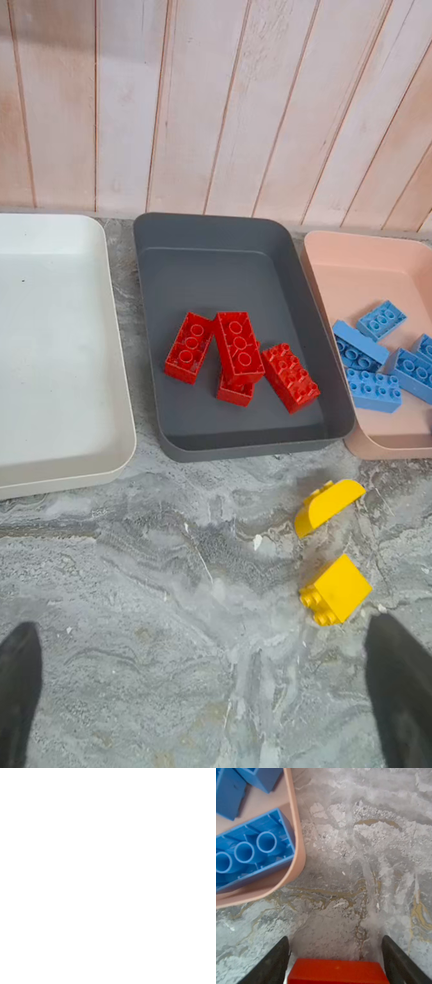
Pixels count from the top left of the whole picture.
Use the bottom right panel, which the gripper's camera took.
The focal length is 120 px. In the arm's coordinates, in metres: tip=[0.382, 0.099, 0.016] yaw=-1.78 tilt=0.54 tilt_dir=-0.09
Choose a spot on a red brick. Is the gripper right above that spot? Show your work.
Red brick: pixel (338, 970)
Going straight down, the gripper lands at: (333, 940)
Error right in the picture ≈ 0.005 m
Error up in the picture ≈ -0.013 m
Picture right, in the arm's axes = (cos(yaw), sin(yaw)) = (cos(-1.78), sin(-1.78)) = (-0.208, -0.978)
Picture up, in the arm's axes = (-sin(yaw), cos(yaw)) = (0.978, -0.208)
Move = error right * picture right + error up * picture up = 0.005 * (-0.208, -0.978) + (-0.013) * (0.978, -0.208) = (-0.014, -0.002) m
Target = tip + move = (0.382, 0.099) + (-0.014, -0.002) = (0.368, 0.097) m
Distance to move = sqrt((-0.014)^2 + (-0.002)^2) = 0.014 m
Lined up (within 0.02 m)? 0.014 < 0.02, so yes
